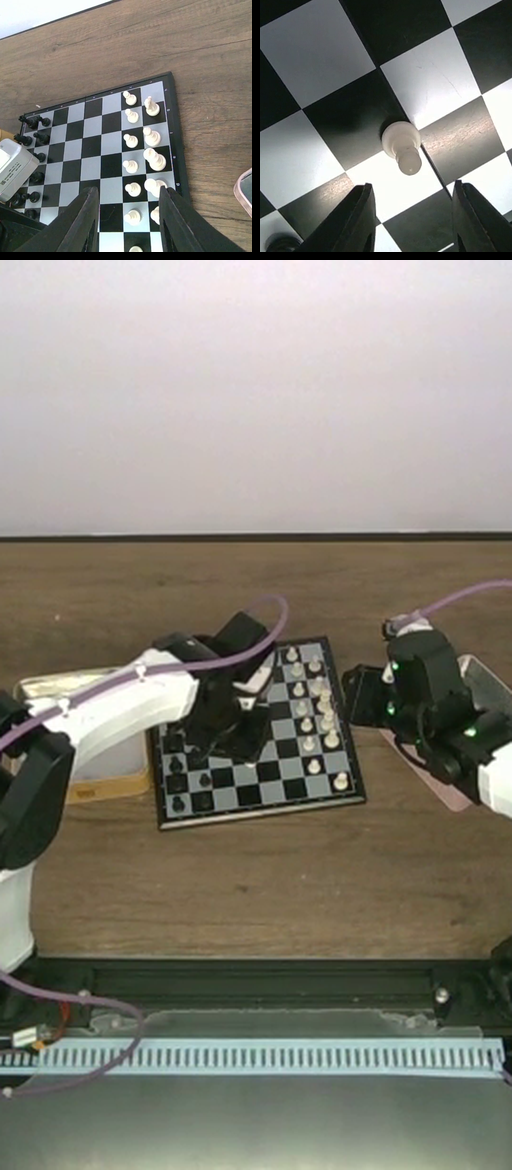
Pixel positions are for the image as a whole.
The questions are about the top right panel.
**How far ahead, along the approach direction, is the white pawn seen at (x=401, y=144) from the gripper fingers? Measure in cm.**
Roughly 2.4 cm ahead of the tips.

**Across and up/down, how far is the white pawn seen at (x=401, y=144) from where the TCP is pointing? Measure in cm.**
The offset is 0.5 cm to the left and 0.5 cm up.

